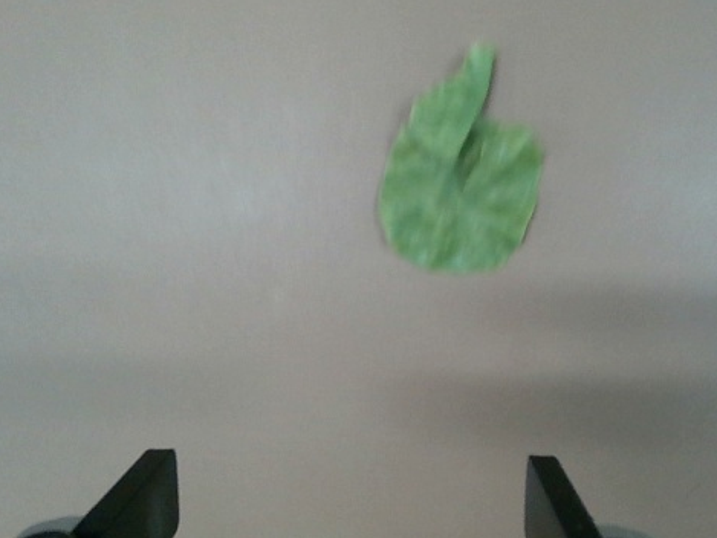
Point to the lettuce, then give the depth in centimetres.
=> 457,179, 39 cm
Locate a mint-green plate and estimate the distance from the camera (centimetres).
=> I can't see the mint-green plate here.
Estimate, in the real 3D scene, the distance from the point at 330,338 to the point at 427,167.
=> ~13 cm
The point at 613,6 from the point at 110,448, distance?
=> About 46 cm, straight-line.
